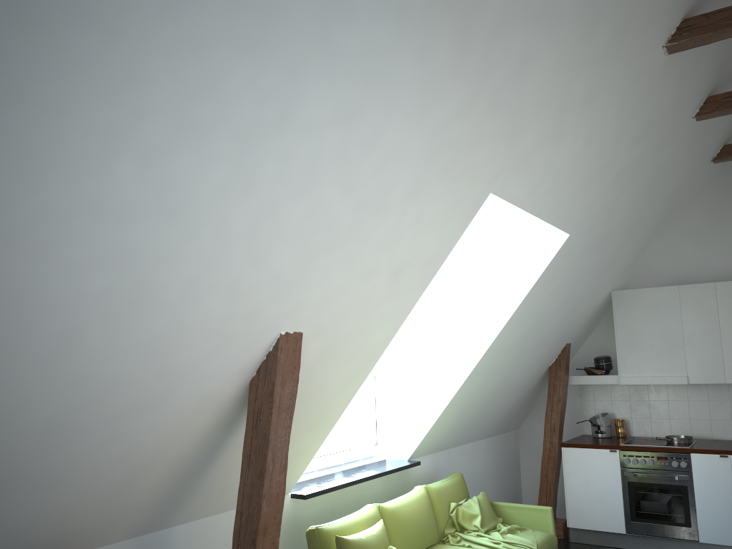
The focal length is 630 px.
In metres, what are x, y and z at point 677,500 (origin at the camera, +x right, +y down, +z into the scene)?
(2.69, 1.95, 5.48)

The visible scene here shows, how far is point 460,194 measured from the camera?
3.11 m

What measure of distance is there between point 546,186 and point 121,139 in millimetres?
2676

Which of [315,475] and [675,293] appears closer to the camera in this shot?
[315,475]

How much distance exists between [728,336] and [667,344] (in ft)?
1.67

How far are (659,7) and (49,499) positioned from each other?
12.1ft

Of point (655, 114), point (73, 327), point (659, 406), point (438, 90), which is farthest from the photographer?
point (659, 406)

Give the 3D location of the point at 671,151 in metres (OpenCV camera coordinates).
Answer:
(2.38, -0.96, 4.94)

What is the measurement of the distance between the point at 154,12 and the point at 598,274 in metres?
4.82

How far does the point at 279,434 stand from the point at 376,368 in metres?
2.43

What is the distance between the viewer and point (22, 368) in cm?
193

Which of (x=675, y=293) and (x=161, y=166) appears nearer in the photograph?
(x=161, y=166)

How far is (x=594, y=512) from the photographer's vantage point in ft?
19.2

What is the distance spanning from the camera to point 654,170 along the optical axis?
4931 millimetres

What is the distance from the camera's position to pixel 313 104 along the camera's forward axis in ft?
6.89

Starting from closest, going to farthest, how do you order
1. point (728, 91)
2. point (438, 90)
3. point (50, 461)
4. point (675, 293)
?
point (50, 461) → point (438, 90) → point (728, 91) → point (675, 293)

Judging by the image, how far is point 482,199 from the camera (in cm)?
329

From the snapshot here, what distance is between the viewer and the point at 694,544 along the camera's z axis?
213 inches

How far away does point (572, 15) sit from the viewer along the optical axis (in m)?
2.84

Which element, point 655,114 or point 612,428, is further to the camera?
point 612,428

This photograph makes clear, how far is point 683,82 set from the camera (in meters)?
4.25

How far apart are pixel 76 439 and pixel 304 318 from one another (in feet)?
3.34

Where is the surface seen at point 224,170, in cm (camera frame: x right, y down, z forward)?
(-45, -33, 201)
